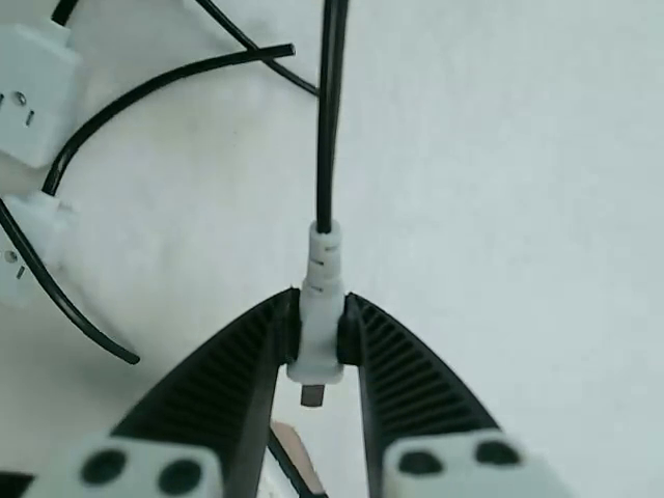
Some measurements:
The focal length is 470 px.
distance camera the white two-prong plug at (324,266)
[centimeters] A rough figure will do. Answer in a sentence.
From where the picture was taken, the white two-prong plug at (324,266) is about 12 centimeters away.
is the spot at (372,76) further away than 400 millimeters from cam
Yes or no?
no
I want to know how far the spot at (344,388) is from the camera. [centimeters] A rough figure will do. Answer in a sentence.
From the lens, the spot at (344,388) is about 25 centimeters away.
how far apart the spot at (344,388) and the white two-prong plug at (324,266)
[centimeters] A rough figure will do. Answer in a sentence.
distance from the spot at (344,388) to the white two-prong plug at (324,266) is roughly 15 centimeters
